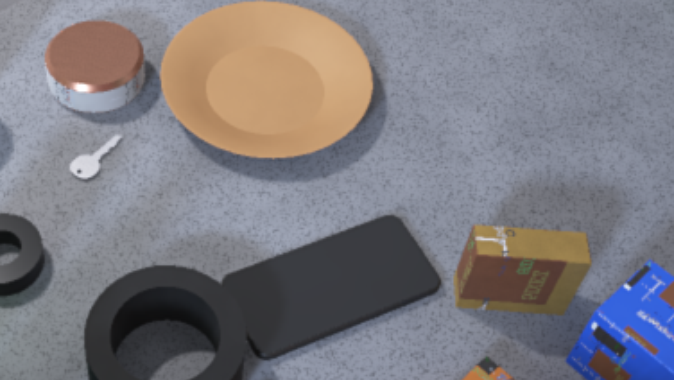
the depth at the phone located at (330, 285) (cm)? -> 81.7 cm
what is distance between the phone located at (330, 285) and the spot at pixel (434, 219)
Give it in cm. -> 11.3 cm
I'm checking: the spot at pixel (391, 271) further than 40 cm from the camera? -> yes
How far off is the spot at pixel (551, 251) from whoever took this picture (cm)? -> 78.0 cm
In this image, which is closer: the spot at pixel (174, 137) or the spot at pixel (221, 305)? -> the spot at pixel (221, 305)
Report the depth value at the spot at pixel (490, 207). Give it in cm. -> 89.0 cm
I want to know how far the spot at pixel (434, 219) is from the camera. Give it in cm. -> 87.6 cm
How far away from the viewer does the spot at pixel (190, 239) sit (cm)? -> 83.6 cm
